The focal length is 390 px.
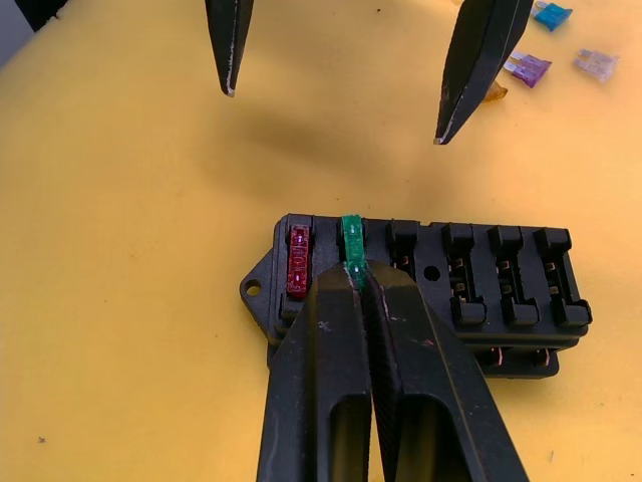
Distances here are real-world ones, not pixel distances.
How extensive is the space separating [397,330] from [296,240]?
5.4cm

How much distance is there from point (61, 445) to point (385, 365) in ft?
0.325

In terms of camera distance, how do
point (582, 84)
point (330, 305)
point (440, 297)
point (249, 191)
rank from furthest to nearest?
point (582, 84) → point (249, 191) → point (440, 297) → point (330, 305)

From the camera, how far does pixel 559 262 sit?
0.398 feet

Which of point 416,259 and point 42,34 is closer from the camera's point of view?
point 416,259

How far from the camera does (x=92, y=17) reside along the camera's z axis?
7.02 inches

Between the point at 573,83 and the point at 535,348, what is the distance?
0.495 feet

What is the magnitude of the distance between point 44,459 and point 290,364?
89mm

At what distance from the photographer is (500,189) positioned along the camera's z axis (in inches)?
6.34

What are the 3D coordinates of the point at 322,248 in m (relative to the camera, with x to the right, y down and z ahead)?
(0.000, 0.003, 0.118)

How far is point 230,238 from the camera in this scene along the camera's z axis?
0.138 metres

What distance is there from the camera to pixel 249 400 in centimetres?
11.6

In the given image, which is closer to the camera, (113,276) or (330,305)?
(330,305)

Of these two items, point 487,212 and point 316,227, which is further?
point 487,212

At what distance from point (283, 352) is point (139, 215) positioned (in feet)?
0.314

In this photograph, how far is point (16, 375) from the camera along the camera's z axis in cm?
11.2

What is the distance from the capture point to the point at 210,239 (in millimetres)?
137

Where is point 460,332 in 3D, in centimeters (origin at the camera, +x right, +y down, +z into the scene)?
(4.0, 2.7, 11.1)

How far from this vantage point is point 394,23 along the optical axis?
19.8cm

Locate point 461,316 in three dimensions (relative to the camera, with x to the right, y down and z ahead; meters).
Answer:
(0.039, 0.022, 0.109)

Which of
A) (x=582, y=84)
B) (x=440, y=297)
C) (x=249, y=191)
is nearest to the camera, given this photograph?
(x=440, y=297)

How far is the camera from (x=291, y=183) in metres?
0.151

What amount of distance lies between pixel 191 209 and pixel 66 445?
80mm
